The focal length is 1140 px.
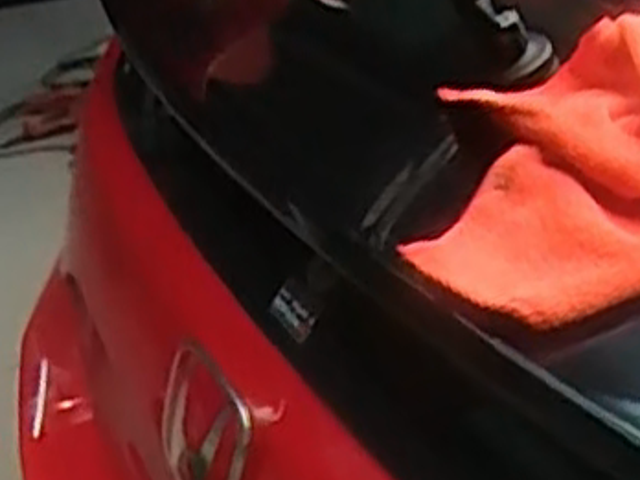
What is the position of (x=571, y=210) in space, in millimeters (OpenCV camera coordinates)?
(100, -12, 449)

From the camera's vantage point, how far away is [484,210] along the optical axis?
18.48 inches

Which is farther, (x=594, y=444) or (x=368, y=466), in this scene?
(x=368, y=466)

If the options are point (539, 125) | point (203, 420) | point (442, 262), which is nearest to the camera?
point (442, 262)

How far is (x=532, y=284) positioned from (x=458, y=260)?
0.030m

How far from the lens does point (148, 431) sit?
106.6cm

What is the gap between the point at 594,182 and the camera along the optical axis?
46.1cm

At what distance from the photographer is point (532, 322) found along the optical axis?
41.0 centimetres

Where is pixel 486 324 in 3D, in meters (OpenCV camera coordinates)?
(0.061, 0.031, 0.417)

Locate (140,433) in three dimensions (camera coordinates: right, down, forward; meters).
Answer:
(-0.164, 0.178, 1.069)

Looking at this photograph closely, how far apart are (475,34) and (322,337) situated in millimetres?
378

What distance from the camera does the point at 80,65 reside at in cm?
193.4

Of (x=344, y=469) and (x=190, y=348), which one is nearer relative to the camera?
(x=344, y=469)

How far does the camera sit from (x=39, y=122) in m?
2.229

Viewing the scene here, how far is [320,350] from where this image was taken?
0.649m

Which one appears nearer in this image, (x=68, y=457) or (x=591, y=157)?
(x=591, y=157)

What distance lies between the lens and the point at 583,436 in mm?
462

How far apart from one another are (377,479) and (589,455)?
13.4cm

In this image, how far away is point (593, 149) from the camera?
46.8cm

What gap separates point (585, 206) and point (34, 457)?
838 millimetres

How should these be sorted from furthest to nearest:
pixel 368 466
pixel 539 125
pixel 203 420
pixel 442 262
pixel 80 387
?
pixel 80 387
pixel 203 420
pixel 368 466
pixel 539 125
pixel 442 262

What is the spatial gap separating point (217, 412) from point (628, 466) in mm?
256

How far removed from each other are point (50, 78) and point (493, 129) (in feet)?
5.060
